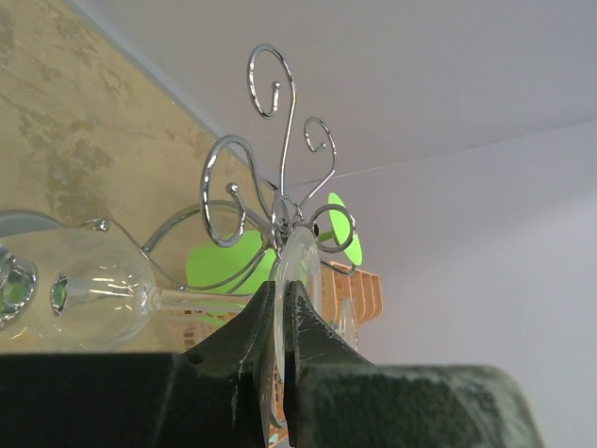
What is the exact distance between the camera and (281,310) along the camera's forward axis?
11.6 cm

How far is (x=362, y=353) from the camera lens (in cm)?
83.8

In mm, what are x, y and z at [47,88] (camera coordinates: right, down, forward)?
(-312, -169, 457)

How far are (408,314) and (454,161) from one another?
391 mm

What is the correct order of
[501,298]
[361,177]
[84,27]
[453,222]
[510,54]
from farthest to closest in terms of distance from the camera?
[361,177], [453,222], [501,298], [510,54], [84,27]

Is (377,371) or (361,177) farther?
(361,177)

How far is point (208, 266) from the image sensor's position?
0.381m

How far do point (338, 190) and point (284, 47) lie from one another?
0.460m

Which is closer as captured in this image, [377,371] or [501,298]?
[377,371]

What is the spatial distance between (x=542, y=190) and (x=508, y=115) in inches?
7.21

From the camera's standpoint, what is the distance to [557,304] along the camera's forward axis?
72.4 centimetres

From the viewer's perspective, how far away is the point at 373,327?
2.785 ft

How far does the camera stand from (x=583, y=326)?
0.697m

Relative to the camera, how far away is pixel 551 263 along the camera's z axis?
751mm

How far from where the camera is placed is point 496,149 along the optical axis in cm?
87.0

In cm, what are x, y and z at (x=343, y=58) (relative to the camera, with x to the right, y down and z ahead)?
(7.9, -28.8, 63.5)

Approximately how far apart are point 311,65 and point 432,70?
22.1 cm

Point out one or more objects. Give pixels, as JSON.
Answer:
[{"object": "bowl", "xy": [99, 299]}]
